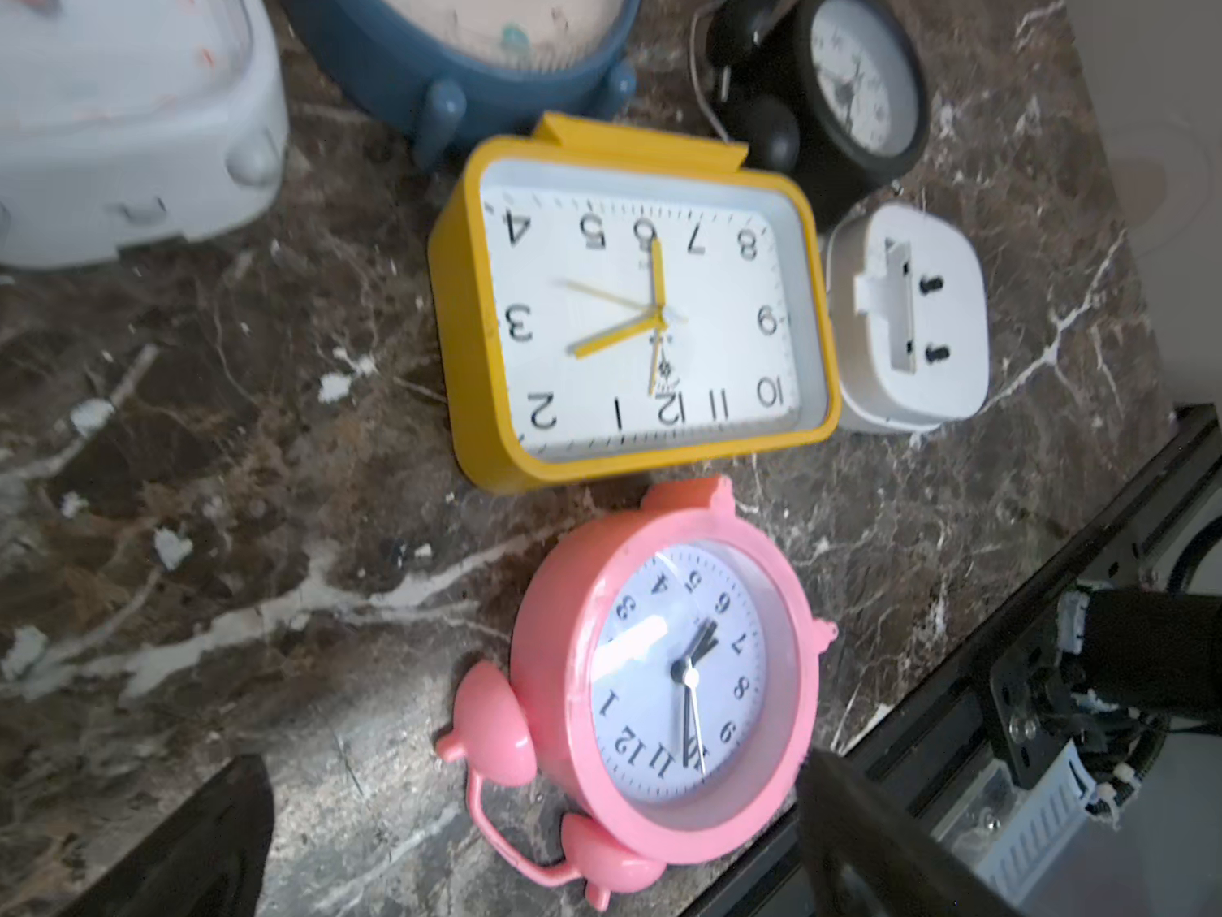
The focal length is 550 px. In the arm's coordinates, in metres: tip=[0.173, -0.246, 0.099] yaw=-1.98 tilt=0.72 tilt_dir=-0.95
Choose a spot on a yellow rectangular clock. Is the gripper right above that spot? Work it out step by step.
Yellow rectangular clock: pixel (634, 326)
Going straight down, the gripper lands at: (417, 680)
Error right in the picture ≈ 0.063 m
Error up in the picture ≈ 0.109 m
Picture right, in the arm's axes = (cos(yaw), sin(yaw)) = (cos(-1.98), sin(-1.98)) = (-0.398, -0.917)
Picture up, in the arm's axes = (-sin(yaw), cos(yaw)) = (0.917, -0.398)
Move = error right · picture right + error up · picture up = 0.063 · (-0.398, -0.917) + 0.109 · (0.917, -0.398) = (0.075, -0.101) m
Goal = tip + move = (0.173, -0.246) + (0.075, -0.101) = (0.248, -0.347) m
Distance to move = √(0.075² + (-0.101)²) = 0.126 m
Lined up (within 0.02 m)? 0.126 ≥ 0.02, so no
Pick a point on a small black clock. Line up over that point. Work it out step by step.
Small black clock: pixel (824, 100)
Going straight down, the gripper lands at: (417, 680)
Error right in the picture ≈ 0.142 m
Error up in the picture ≈ 0.202 m
Picture right, in the arm's axes = (cos(yaw), sin(yaw)) = (cos(-1.98), sin(-1.98)) = (-0.398, -0.917)
Picture up, in the arm's axes = (-sin(yaw), cos(yaw)) = (0.917, -0.398)
Move = error right · picture right + error up · picture up = 0.142 · (-0.398, -0.917) + 0.202 · (0.917, -0.398) = (0.129, -0.211) m
Goal = tip + move = (0.173, -0.246) + (0.129, -0.211) = (0.302, -0.457) m
Distance to move = √(0.129² + (-0.211)²) = 0.247 m
Lined up before the move (within 0.02 m)? 0.247 ≥ 0.02, so no
